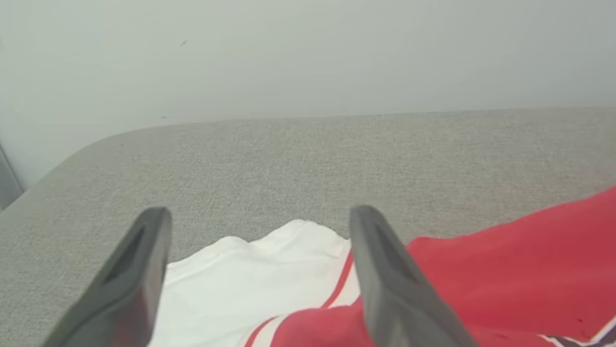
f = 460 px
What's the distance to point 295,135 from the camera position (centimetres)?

Depth: 43 centimetres.

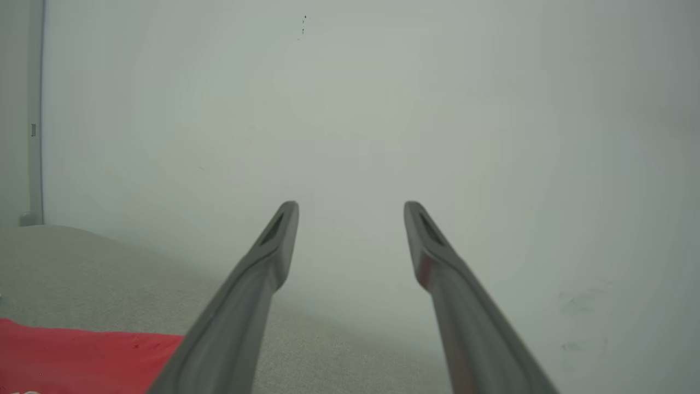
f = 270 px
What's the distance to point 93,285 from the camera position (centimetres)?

Depth: 39 centimetres.

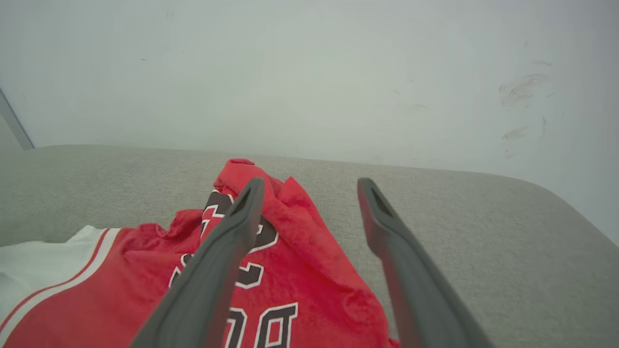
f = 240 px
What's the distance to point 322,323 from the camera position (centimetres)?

Depth: 17 centimetres.

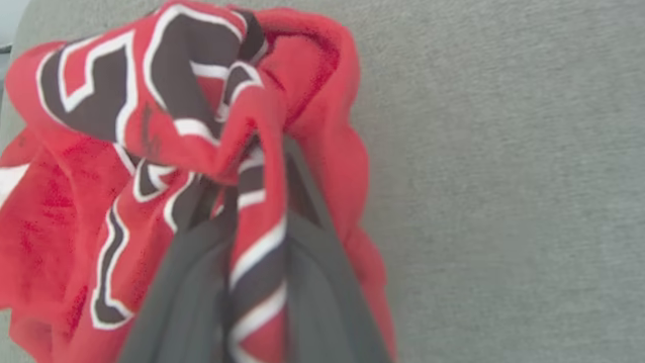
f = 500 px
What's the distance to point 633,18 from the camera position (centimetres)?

Depth: 22 centimetres.

